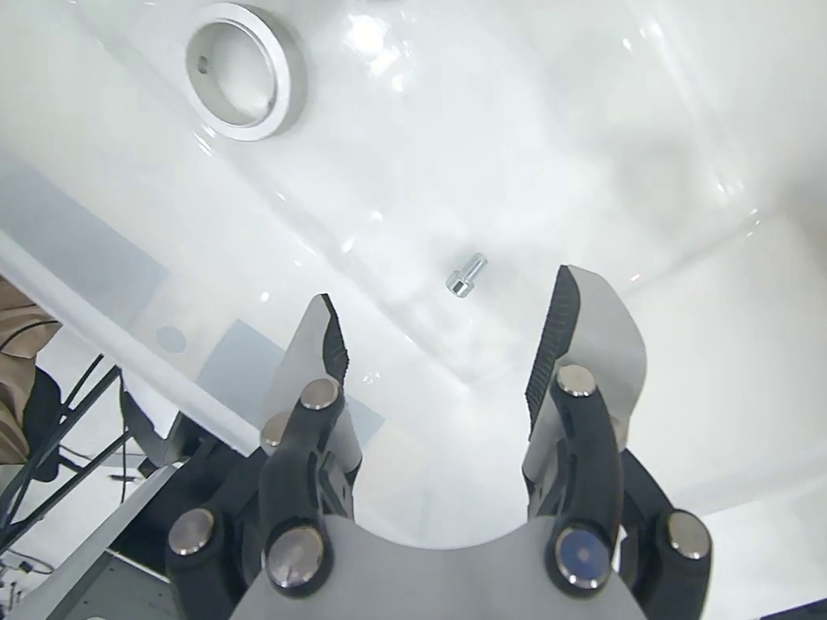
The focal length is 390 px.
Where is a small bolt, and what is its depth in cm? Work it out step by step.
Position in the image: (466, 274)
Edge pixels: (453, 293), (481, 255)
Apparent span = √((481 − 453)² + (293 − 255)²) = 47 px
True span ≈ 2.3 cm
Distance from the camera = focal length × true span / apparent span = 390 × 2.3 / 47 = 19.1 cm
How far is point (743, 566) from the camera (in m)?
0.265
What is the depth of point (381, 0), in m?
0.143
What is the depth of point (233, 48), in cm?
16.0
